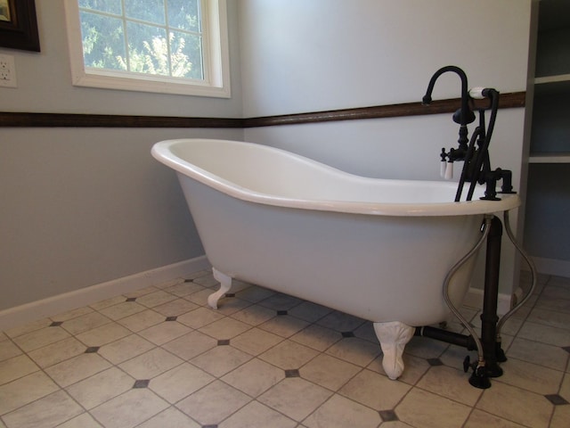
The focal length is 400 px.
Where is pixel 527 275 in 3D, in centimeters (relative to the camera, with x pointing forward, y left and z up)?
(220, -134, -34)

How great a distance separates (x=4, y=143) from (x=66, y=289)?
0.72 m

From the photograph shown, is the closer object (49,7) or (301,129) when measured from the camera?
(49,7)

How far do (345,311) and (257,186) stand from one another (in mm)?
1038

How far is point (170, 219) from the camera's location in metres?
2.29

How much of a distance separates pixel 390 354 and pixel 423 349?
0.25m

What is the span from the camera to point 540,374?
132 cm

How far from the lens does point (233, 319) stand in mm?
1790

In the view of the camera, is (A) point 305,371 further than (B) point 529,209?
No

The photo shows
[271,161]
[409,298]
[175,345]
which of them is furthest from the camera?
[271,161]

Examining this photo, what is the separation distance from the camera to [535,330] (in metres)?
1.61

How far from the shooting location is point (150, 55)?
7.43ft

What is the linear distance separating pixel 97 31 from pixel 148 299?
1.39 metres

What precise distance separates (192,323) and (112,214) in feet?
2.41

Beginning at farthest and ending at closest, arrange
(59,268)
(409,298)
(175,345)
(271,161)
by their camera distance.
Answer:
(271,161), (59,268), (175,345), (409,298)

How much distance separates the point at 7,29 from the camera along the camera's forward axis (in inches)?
64.0

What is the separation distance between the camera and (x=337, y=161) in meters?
2.23

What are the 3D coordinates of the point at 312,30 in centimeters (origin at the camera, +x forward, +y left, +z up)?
(223, -15, 103)

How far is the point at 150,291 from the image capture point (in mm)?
2152

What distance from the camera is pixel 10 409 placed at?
121 cm

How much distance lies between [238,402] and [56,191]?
1.30 metres

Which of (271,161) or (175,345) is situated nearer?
(175,345)

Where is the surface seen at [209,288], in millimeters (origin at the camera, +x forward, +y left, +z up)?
(2178, 411, -406)
